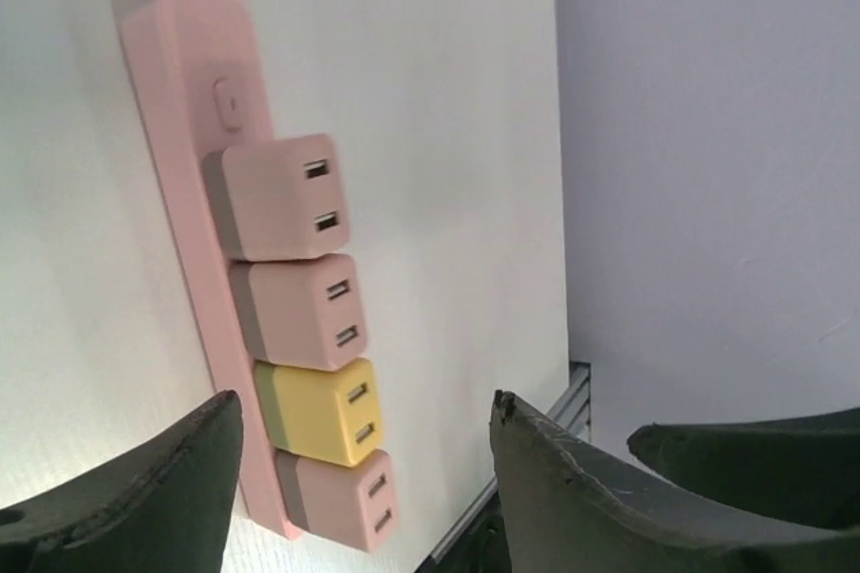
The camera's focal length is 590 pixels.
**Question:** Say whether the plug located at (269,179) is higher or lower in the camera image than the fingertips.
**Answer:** higher

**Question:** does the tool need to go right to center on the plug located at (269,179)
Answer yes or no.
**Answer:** no

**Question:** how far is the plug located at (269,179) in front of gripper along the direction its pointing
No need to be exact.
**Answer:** ~9 centimetres

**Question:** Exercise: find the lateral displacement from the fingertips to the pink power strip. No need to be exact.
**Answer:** left 6 centimetres

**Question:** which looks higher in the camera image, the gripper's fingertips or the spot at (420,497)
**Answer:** the gripper's fingertips

